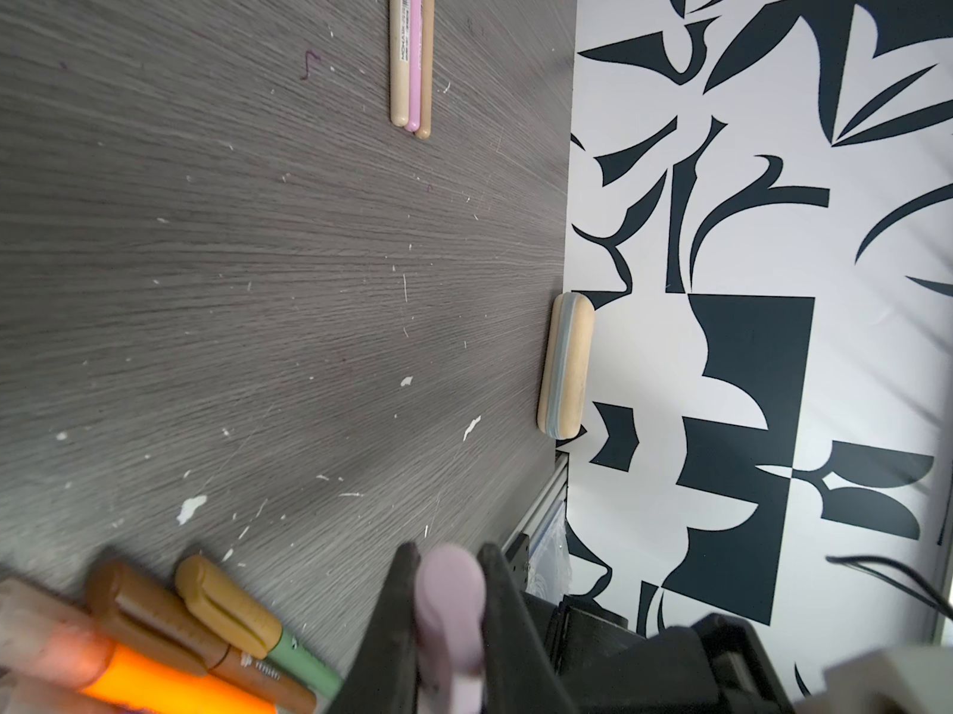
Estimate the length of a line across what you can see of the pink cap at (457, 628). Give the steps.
True size ≈ 1.1 cm
Edge pixels: (417, 628), (481, 628)
Size in the image = 481 − 417 = 64 px
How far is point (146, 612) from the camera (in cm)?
12.9
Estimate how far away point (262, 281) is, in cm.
16.9
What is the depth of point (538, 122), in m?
0.437
